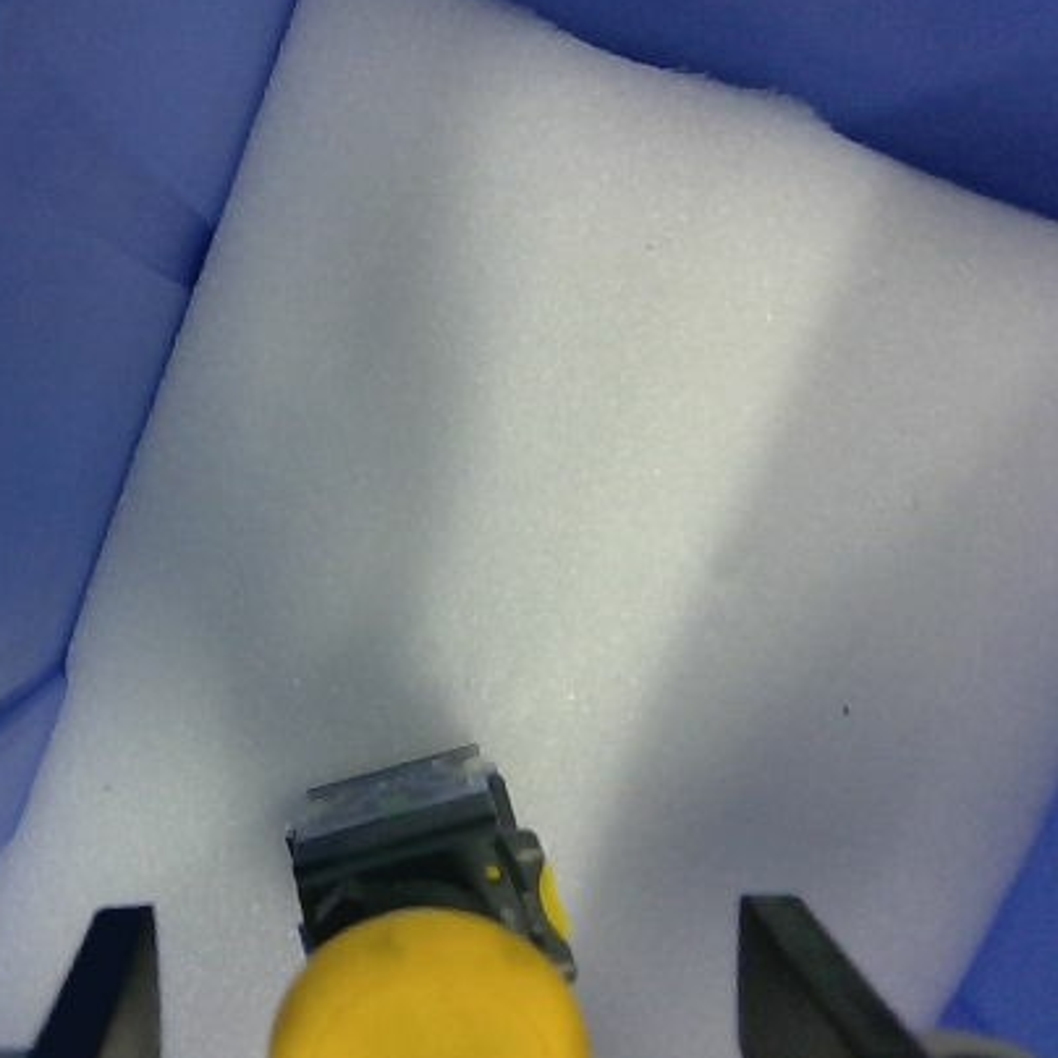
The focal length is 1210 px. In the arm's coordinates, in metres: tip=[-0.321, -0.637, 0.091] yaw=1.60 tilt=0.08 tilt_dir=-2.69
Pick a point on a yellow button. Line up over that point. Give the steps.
Yellow button: pixel (428, 1027)
Going straight down, the gripper lands at: (446, 957)
Offset right in the picture ≈ -0.003 m
Offset up in the picture ≈ 0.003 m
Picture right, in the arm's axes = (cos(yaw), sin(yaw)) = (cos(1.60), sin(1.60)) = (-0.029, 1.000)
Picture up, in the arm's axes = (-sin(yaw), cos(yaw)) = (-1.000, -0.029)
Move = offset right · picture right + offset up · picture up = -0.003 · (-0.029, 1.000) + 0.003 · (-1.000, -0.029) = (-0.003, -0.003) m
New position = tip + move = (-0.321, -0.637) + (-0.003, -0.003) = (-0.324, -0.640) m
Length of the move = √((-0.003)² + (-0.003)²) = 0.004 m
Lined up already (within 0.02 m)? 0.004 < 0.02, so yes
